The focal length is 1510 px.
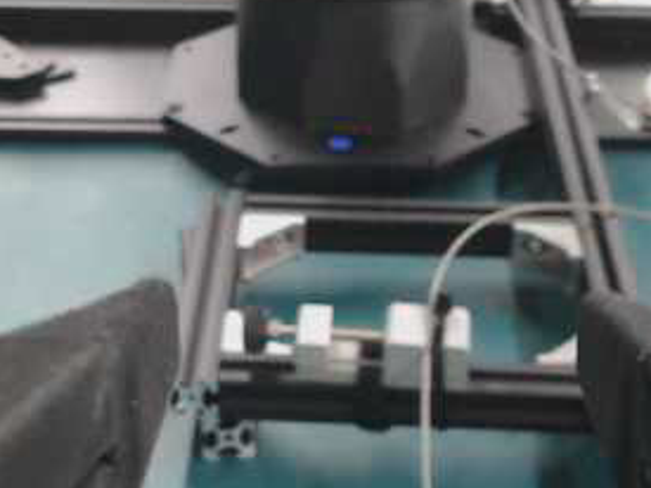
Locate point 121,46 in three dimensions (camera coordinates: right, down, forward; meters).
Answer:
(-0.122, -0.119, 0.910)

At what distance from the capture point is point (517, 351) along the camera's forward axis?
2.125 ft

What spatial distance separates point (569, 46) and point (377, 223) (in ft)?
0.912

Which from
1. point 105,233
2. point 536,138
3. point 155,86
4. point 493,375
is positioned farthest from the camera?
point 155,86

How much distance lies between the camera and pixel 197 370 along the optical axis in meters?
0.571

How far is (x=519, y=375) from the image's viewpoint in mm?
578

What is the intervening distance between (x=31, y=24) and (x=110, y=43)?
5.0cm

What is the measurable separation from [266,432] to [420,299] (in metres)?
0.117

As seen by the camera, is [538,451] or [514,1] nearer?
[538,451]

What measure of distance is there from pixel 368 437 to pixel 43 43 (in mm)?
417

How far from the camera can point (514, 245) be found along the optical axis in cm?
68.6

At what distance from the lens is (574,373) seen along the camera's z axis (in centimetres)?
58.0

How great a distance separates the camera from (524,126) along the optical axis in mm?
783

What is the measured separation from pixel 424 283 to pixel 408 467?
13.2 cm

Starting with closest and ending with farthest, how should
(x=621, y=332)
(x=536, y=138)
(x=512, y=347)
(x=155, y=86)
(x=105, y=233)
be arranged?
(x=621, y=332), (x=512, y=347), (x=105, y=233), (x=536, y=138), (x=155, y=86)

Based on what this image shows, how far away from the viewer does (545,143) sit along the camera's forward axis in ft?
2.510

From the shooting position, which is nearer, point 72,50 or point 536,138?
point 536,138

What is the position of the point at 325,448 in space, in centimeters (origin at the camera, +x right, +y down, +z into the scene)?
(0.0, 8.0, 59.0)

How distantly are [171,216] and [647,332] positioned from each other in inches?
24.03

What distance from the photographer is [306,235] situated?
686 mm

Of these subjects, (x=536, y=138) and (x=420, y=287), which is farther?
(x=536, y=138)

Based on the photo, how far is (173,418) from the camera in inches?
23.82

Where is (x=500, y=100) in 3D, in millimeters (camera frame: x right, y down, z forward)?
(93, -76, 803)
